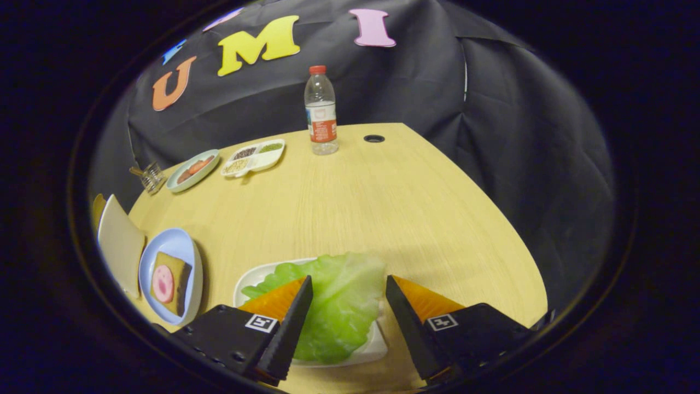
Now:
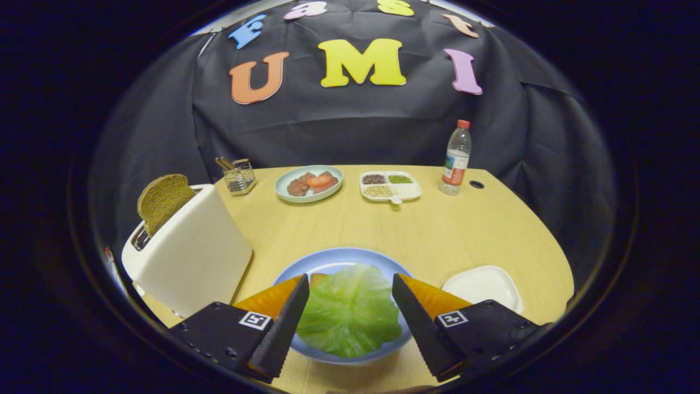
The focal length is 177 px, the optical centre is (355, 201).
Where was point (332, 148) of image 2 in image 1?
[231, 130]
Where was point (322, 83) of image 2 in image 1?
[219, 73]
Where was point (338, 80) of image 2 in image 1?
[232, 67]
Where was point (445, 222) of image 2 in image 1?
[288, 191]
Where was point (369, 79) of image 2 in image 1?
[261, 57]
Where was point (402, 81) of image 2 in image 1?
[296, 50]
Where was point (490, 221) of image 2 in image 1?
[365, 183]
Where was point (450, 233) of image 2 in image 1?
[285, 204]
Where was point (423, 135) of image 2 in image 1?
hidden
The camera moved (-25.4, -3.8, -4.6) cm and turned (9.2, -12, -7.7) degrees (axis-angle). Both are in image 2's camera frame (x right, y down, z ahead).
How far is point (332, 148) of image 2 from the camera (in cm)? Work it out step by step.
Same point in image 1: (231, 130)
Lens distortion: too large to triangulate
Depth ~ 73.5 cm
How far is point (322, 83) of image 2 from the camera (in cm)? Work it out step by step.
Same point in image 1: (219, 73)
Lens distortion: too large to triangulate
Depth ~ 57.2 cm
